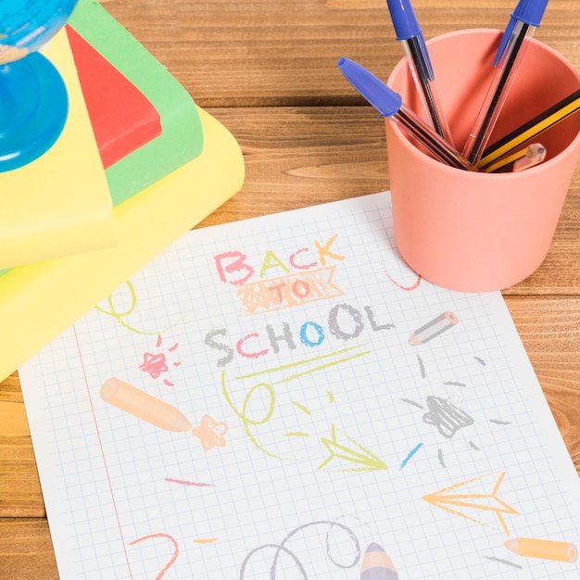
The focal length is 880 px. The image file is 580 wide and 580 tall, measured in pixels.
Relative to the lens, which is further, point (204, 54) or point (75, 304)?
point (204, 54)

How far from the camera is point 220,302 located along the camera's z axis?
1.82ft

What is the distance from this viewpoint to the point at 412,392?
1.69 feet

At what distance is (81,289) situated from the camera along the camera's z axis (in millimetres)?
535

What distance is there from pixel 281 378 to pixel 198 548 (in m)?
0.11

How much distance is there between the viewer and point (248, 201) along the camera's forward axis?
59 cm

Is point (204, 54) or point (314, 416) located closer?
point (314, 416)

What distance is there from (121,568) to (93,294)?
0.55ft

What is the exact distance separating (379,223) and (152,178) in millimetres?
151

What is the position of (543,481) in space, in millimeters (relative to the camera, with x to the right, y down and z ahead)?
(140, 106, 485)

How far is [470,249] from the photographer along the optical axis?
1.66 feet

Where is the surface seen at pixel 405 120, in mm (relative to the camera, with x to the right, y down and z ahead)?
(61, -90, 466)

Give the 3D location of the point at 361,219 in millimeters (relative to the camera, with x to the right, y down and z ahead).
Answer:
(48, -47, 582)

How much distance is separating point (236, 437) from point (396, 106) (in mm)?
207

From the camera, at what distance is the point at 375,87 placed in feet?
1.46

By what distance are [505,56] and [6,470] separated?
37 centimetres

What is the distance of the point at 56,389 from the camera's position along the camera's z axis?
53 cm

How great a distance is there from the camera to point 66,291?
53 centimetres

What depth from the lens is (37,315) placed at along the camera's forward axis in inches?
20.4

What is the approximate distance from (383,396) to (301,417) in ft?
0.16
